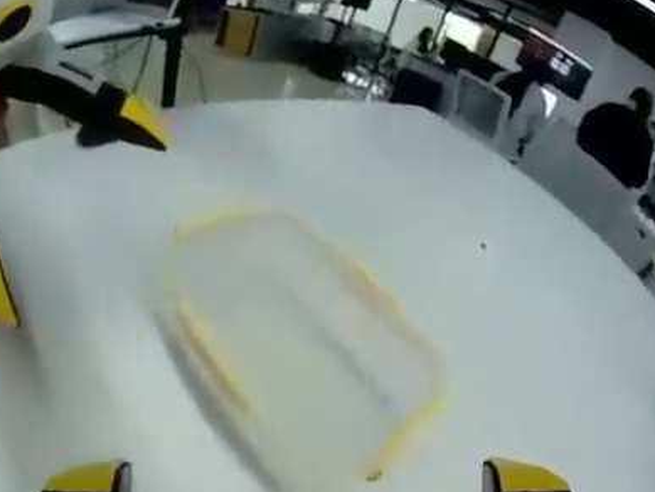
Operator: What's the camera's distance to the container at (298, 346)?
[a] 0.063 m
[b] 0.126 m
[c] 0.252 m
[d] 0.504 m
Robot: [c] 0.252 m
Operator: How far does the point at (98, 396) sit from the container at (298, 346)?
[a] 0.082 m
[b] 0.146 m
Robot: [b] 0.146 m
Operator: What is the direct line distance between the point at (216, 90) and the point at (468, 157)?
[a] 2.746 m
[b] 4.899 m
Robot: [a] 2.746 m
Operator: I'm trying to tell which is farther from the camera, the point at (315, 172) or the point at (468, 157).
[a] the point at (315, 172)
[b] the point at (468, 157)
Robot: [b] the point at (468, 157)
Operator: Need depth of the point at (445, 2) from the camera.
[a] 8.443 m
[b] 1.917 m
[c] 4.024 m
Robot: [c] 4.024 m
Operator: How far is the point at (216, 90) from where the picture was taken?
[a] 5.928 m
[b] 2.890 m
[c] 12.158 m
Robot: [b] 2.890 m
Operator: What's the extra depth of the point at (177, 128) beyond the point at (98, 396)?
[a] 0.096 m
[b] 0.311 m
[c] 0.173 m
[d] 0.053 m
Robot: [b] 0.311 m
